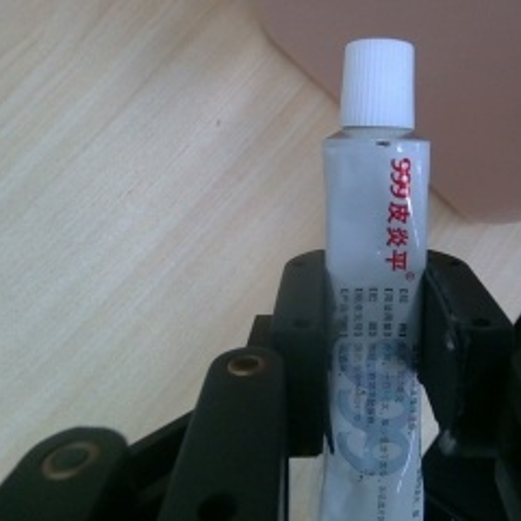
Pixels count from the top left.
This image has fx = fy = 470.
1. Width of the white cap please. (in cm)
1.4
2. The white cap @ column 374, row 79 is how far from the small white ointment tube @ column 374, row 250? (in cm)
3.2
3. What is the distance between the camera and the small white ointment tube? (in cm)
9.2
